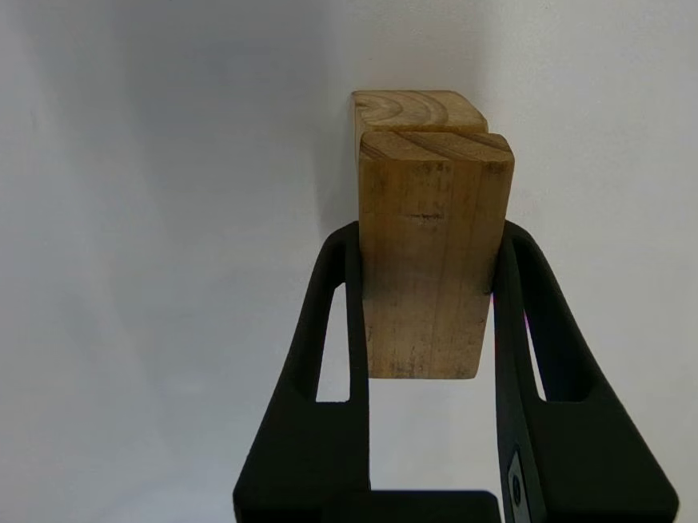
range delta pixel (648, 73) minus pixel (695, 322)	-62 mm
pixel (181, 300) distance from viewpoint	218 mm
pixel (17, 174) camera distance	186 mm
